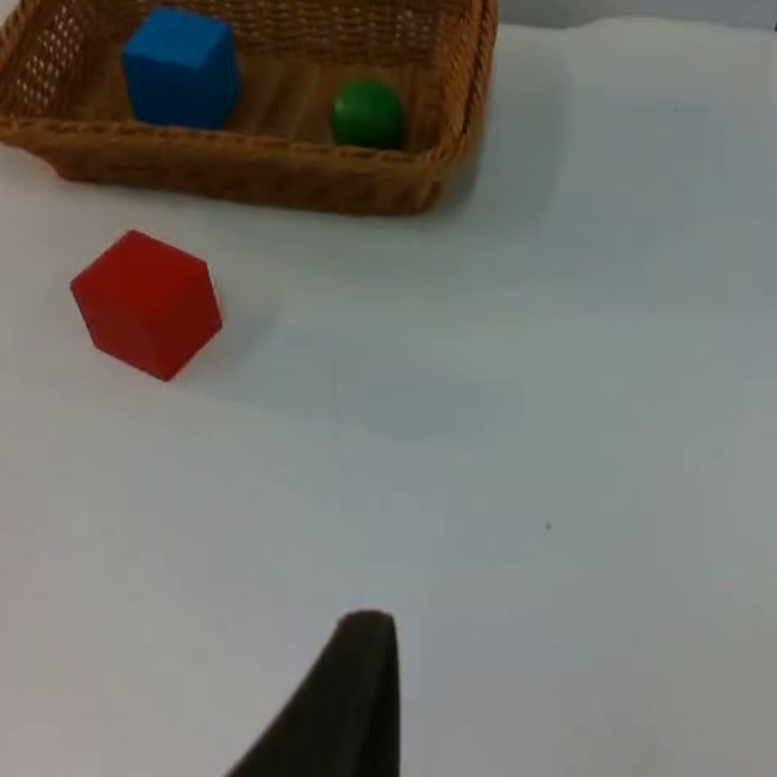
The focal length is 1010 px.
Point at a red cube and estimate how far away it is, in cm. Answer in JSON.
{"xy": [144, 305], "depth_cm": 48.7}
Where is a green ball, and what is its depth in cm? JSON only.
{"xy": [365, 113], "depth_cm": 59.1}
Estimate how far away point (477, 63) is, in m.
0.60
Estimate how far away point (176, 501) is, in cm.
47.6
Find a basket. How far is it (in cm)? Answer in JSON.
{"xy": [249, 179], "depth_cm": 58.4}
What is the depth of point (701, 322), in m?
0.55
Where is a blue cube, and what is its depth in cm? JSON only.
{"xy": [178, 67], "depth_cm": 59.2}
